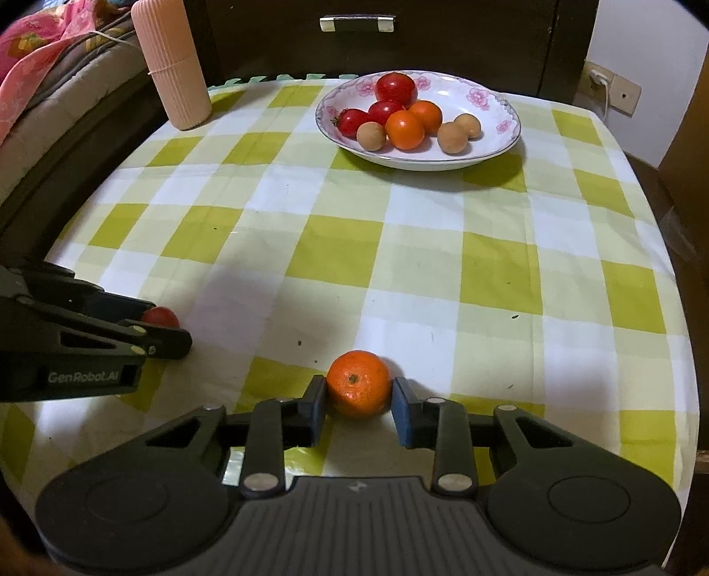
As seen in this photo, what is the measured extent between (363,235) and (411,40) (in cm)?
28.7

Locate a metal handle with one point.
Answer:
[356,23]

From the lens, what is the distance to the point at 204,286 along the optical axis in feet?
0.695

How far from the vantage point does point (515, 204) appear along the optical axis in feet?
0.751

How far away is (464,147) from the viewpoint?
24.1 cm

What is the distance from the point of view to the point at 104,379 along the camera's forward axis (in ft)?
0.308

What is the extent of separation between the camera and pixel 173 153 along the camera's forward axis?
0.996ft

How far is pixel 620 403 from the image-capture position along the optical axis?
14.8cm

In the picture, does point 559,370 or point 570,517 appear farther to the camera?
point 559,370

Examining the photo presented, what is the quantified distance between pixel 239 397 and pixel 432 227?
0.167m

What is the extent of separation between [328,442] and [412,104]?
29.4cm

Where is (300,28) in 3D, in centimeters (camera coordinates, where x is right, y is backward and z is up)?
(-7.3, -30.9, 36.2)

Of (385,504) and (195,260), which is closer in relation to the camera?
(385,504)

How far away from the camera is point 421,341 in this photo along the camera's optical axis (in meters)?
0.184

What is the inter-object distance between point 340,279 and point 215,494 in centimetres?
16.8

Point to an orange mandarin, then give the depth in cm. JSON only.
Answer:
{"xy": [359, 383], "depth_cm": 13.6}

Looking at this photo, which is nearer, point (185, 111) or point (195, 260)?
point (195, 260)

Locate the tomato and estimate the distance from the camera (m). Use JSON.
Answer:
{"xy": [162, 317], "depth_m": 0.174}

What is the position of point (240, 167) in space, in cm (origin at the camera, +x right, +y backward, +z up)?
(-10.8, -27.5, 13.0)

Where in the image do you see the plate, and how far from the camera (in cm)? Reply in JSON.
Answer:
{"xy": [509, 133], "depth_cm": 23.3}

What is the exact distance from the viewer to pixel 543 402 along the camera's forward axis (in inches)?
6.23
